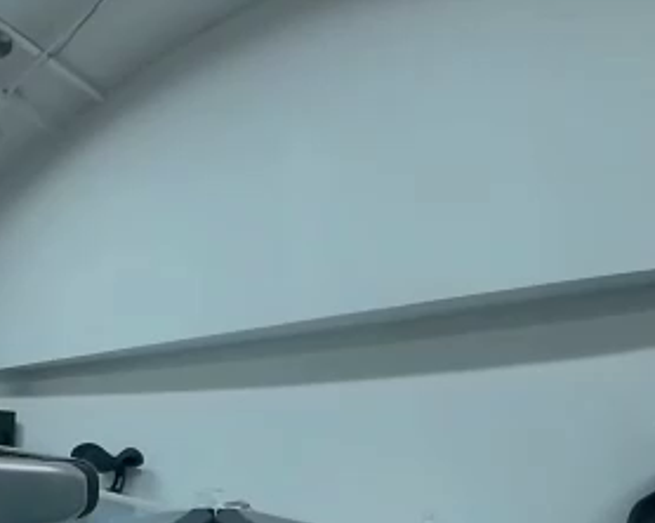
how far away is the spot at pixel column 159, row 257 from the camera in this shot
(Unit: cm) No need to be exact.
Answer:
about 123 cm
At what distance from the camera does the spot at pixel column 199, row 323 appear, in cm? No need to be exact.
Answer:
about 106 cm
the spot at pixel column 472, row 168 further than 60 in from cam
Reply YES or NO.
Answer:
NO
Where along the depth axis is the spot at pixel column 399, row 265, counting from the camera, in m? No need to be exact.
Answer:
about 0.95 m
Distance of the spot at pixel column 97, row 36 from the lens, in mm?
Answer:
about 1602 mm
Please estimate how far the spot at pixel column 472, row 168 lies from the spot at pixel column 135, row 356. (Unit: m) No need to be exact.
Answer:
about 1.37 m
